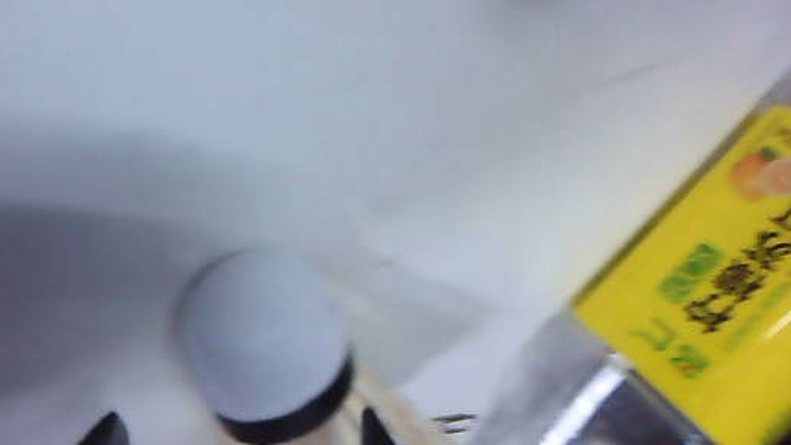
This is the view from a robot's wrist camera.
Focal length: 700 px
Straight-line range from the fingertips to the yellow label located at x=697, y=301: 0.147 metres.
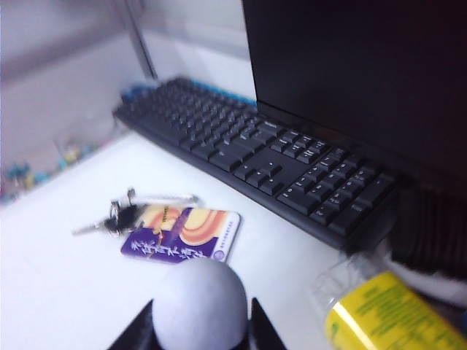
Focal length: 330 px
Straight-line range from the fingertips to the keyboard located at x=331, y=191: 0.233 metres.
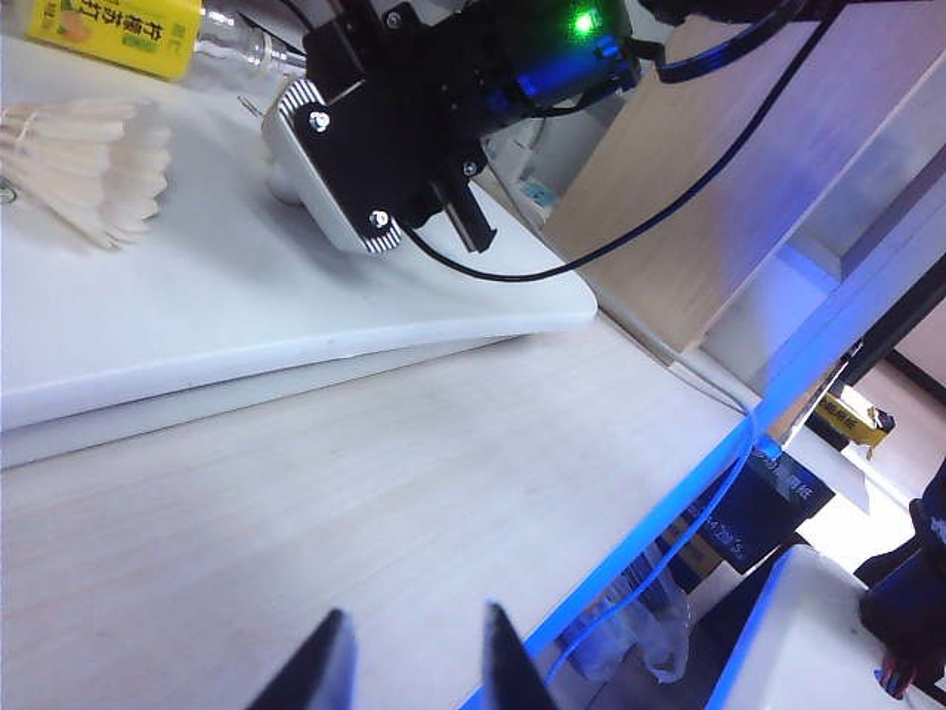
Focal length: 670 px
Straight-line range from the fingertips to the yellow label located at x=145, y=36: 0.420 metres.
